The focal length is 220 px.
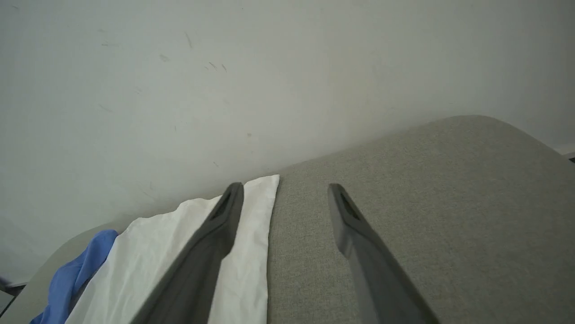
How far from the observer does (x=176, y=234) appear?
1.206ft

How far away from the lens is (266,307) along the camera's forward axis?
0.224 m

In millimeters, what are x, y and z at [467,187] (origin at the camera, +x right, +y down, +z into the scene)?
(212, 32, 254)

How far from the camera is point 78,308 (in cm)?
31.5

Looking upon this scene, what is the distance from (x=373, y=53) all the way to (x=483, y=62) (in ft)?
0.712

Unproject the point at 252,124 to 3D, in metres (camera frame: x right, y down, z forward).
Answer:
(-0.077, -0.083, 0.504)

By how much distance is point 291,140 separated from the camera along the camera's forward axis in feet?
1.725

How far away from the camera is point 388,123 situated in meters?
0.495

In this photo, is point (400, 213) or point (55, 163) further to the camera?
point (55, 163)

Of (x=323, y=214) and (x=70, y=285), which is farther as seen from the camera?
(x=70, y=285)

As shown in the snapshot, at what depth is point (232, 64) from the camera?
1.406 ft

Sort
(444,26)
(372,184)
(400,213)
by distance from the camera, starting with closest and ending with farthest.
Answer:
1. (400,213)
2. (372,184)
3. (444,26)

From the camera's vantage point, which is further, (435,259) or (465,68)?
(465,68)

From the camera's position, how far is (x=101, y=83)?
0.452m

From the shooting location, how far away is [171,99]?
0.472 meters

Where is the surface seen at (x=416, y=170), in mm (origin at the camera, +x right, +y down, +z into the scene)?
(178, 14, 301)

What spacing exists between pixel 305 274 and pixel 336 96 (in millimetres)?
349

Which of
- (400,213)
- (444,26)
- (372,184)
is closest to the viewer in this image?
(400,213)

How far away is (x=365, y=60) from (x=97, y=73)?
1.762 feet

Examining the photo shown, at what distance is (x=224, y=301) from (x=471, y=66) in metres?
0.574

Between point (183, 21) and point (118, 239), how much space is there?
0.420m

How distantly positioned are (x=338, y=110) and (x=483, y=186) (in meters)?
0.292

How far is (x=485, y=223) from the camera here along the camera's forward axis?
217 mm
